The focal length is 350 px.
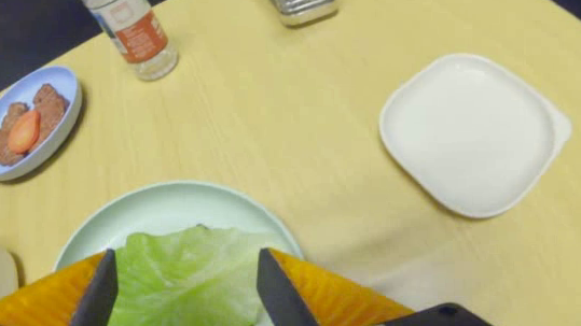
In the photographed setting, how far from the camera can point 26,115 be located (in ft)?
1.15

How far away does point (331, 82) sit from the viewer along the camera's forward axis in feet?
1.07

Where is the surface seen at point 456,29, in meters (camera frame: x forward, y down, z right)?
(0.333, -0.154, 0.200)

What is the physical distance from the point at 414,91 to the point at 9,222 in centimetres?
43.8

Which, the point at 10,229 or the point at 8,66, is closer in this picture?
the point at 10,229

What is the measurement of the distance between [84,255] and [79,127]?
204mm

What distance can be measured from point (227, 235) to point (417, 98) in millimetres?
201

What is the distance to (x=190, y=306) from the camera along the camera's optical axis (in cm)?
19.5

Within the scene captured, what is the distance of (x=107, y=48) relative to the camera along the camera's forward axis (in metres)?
0.46

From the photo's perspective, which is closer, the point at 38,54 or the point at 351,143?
the point at 351,143

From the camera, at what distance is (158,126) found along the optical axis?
0.33 meters

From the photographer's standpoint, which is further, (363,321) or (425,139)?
(425,139)

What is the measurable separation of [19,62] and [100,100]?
1.171ft

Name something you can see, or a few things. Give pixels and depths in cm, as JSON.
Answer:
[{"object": "leafy greens", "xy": [179, 302], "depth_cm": 19.7}, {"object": "pale green plate", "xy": [157, 216], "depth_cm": 25.8}, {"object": "worktop", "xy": [307, 108], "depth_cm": 31.2}]

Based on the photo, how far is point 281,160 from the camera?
0.28m

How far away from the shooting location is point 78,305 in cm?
9.1

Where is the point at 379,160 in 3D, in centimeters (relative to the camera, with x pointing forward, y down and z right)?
(26.6, 0.0, 7.1)

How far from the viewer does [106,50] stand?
1.500 feet
